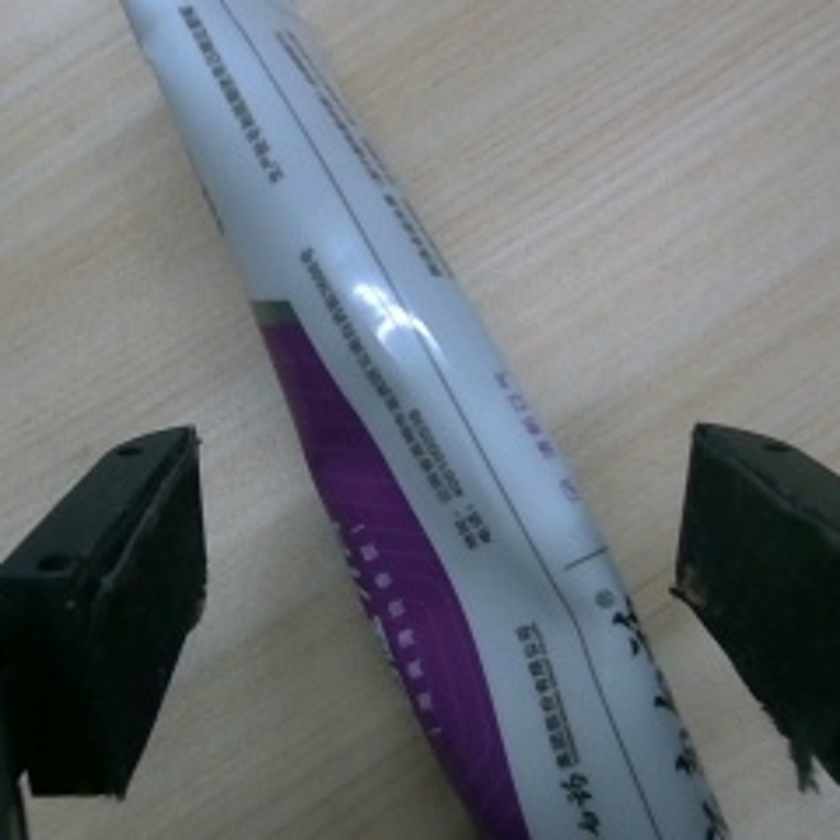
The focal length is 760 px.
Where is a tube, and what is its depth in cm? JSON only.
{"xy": [495, 600], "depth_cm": 9.4}
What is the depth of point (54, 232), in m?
0.14
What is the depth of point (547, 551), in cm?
9.1
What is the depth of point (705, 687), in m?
0.12
